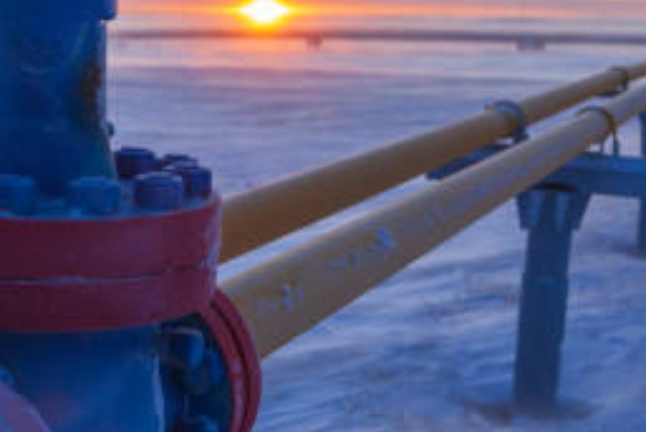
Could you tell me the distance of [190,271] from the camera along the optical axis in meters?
1.03

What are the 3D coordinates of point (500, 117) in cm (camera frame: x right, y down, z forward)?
(61, -34, 396)

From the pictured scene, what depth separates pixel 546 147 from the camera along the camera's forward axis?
3.46 meters

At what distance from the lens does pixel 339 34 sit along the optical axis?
39.9 meters

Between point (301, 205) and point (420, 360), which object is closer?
point (301, 205)

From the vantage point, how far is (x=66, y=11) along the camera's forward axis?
3.41 ft

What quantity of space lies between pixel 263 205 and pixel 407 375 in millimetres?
2827

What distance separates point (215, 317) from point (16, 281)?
322 millimetres

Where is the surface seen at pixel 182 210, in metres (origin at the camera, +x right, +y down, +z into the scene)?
(-0.13, 0.00, 0.99)

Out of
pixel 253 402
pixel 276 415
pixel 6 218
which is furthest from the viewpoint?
pixel 276 415

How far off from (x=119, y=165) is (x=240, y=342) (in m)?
0.24

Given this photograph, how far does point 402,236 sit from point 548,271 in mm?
2383

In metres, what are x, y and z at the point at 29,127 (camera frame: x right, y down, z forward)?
(-0.29, -0.09, 1.07)

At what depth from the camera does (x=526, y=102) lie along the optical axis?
4318mm

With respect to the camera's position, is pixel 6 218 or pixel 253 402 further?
pixel 253 402

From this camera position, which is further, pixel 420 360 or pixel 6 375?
pixel 420 360

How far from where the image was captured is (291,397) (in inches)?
176

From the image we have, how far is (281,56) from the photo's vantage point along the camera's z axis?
96.4 ft

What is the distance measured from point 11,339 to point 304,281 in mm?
762

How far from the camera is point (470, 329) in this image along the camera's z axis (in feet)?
18.1

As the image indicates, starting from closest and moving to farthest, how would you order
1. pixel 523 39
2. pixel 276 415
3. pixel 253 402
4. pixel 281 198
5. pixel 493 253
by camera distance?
pixel 253 402, pixel 281 198, pixel 276 415, pixel 493 253, pixel 523 39

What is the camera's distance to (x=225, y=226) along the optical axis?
6.45ft

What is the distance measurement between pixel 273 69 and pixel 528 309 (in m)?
20.4
